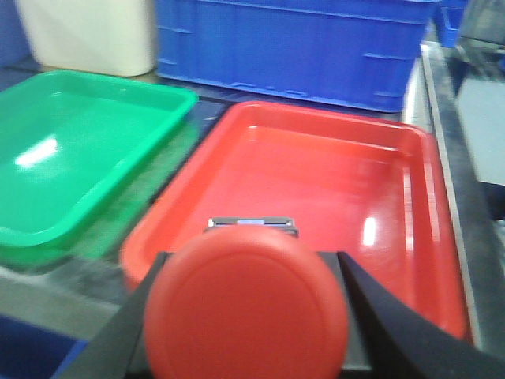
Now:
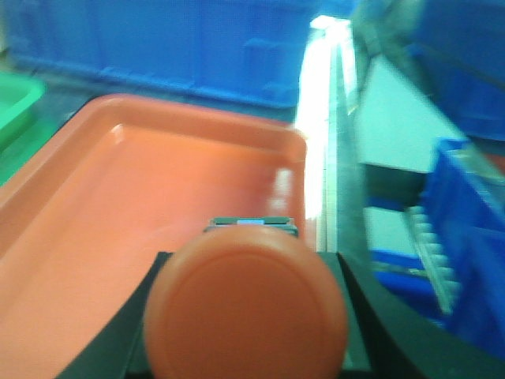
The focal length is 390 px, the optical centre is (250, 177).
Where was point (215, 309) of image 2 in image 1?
moved
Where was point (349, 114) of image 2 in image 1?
[453, 116]
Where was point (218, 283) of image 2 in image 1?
moved
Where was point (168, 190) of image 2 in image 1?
[304, 174]
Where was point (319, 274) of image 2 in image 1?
on the gripper
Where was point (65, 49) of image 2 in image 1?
[204, 67]
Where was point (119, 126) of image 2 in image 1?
[255, 127]
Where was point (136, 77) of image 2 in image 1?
[259, 89]
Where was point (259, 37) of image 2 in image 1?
[372, 51]
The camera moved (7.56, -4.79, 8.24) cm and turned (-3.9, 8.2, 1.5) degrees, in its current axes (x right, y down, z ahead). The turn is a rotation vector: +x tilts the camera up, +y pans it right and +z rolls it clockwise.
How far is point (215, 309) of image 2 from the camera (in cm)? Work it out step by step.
Match in image 1: it moved, so can't triangulate
Depth ~ 7.2 cm
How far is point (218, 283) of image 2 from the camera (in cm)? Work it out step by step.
Match in image 1: it moved, so can't triangulate
Depth ~ 7.3 cm
